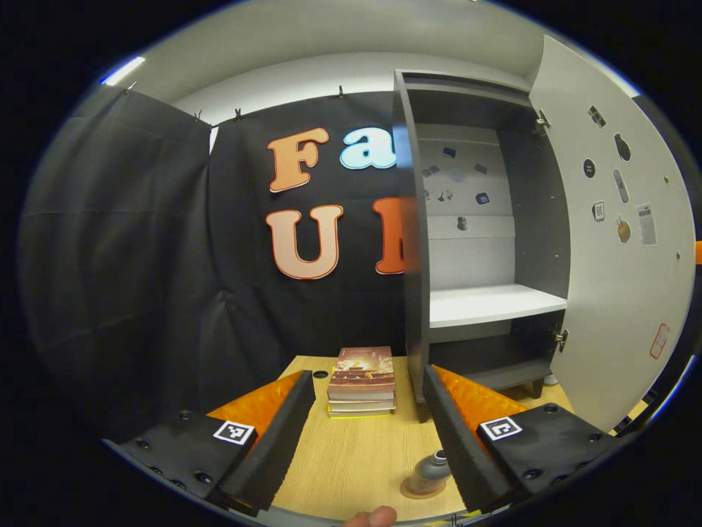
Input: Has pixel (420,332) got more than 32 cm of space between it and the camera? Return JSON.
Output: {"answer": true}
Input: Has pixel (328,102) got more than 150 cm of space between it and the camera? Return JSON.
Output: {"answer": false}
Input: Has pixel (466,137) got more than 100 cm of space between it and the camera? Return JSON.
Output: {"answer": false}
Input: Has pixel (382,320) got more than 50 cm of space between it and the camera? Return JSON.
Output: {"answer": true}
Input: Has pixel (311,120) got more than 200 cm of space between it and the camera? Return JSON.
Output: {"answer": false}
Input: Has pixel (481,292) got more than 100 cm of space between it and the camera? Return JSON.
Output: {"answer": false}
